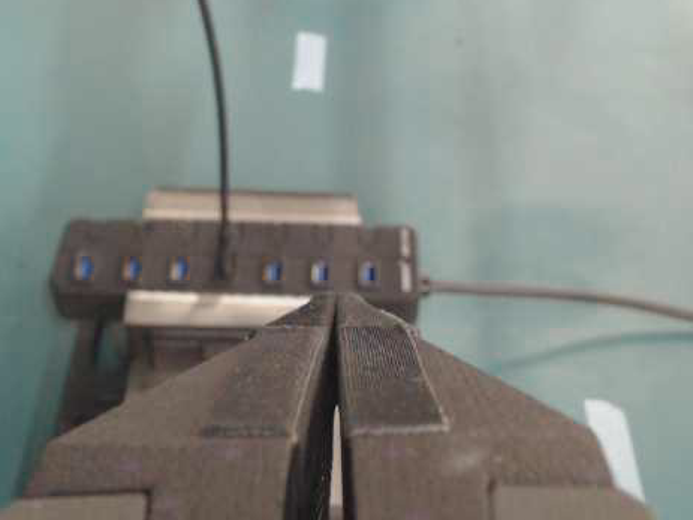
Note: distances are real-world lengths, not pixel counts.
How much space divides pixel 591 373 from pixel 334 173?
18.3 centimetres

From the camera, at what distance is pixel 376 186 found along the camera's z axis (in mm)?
534

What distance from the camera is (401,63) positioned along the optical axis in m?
0.610

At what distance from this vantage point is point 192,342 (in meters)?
0.418

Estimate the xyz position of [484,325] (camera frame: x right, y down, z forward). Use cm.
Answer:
(6.8, 3.3, 47.0)

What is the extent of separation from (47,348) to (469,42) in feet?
1.115

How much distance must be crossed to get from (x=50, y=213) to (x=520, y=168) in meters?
0.262

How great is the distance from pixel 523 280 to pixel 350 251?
0.105 m

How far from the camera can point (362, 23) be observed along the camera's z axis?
637mm

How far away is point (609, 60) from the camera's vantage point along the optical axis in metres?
0.624

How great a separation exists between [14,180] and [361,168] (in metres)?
0.191

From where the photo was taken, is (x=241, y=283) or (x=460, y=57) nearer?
(x=241, y=283)

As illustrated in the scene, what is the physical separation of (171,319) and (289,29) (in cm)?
28.5

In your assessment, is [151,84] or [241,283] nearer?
[241,283]

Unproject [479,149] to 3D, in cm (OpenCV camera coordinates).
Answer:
(7.8, -6.5, 55.9)

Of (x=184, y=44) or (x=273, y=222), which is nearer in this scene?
(x=273, y=222)

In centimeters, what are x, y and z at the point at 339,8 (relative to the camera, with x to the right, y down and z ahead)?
(-0.5, -17.0, 64.8)

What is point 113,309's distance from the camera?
435 mm

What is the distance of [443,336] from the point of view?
1.522 feet

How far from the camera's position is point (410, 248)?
445mm

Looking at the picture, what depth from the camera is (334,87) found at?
59.0 centimetres
